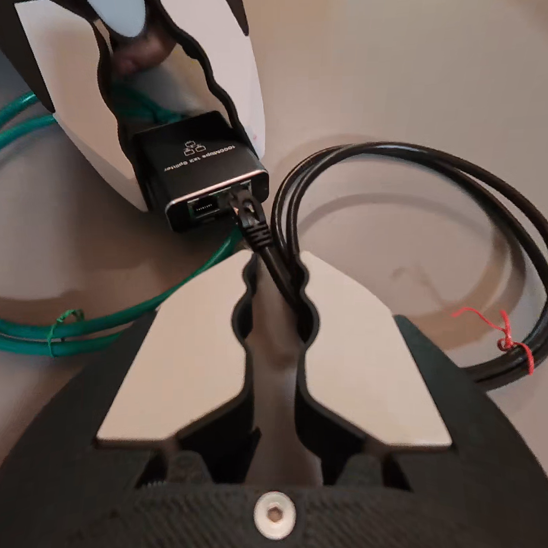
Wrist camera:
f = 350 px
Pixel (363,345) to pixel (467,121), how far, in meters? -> Approx. 0.222 m
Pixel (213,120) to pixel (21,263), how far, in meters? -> Approx. 0.126 m
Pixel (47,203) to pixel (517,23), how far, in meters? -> Approx. 0.377 m
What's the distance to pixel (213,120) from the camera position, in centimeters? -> Approx. 18.8 cm
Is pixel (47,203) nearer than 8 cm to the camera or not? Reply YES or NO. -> NO
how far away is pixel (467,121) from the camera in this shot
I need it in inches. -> Approx. 9.3 in
